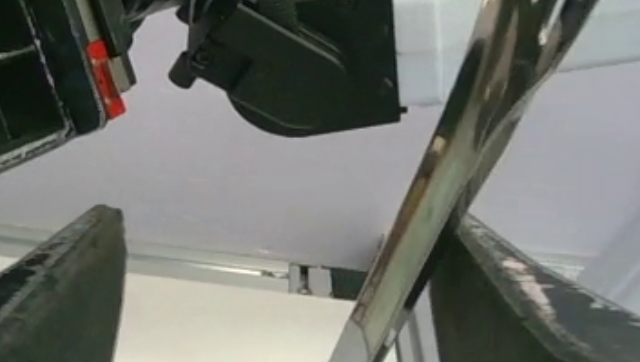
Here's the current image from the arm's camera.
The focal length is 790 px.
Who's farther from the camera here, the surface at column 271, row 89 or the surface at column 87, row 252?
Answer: The surface at column 271, row 89.
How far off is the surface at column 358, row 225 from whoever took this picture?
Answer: 78.3 centimetres.
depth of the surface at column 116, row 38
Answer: 19.5 centimetres.
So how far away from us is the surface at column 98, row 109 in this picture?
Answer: 18.8 centimetres.
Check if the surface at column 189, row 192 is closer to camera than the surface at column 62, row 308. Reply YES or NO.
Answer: NO.
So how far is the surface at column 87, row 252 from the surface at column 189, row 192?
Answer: 64.0 centimetres.
